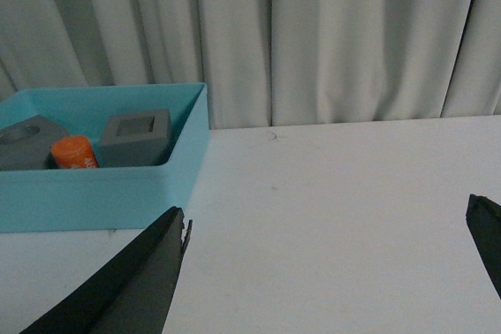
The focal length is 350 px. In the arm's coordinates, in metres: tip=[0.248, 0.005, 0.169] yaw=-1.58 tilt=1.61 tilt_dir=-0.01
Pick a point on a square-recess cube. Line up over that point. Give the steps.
Square-recess cube: pixel (136, 139)
Going straight down, the gripper lands: below the image
Offset right in the image ≈ -0.217 m
Offset up in the image ≈ 0.341 m
Image right, in the arm's axes = (cos(yaw), sin(yaw)) = (cos(-1.58), sin(-1.58)) = (-0.009, -1.000)
Image up, in the arm's axes = (-sin(yaw), cos(yaw)) = (1.000, -0.009)
Move = offset right * image right + offset up * image up = -0.217 * (-0.009, -1.000) + 0.341 * (1.000, -0.009) = (0.343, 0.214) m
New position = tip + move = (0.248, 0.005) + (0.343, 0.214) = (0.591, 0.219) m
Length of the move = sqrt(0.343^2 + 0.214^2) = 0.404 m
Lined up to begin with (within 0.02 m)? 0.404 >= 0.02, so no
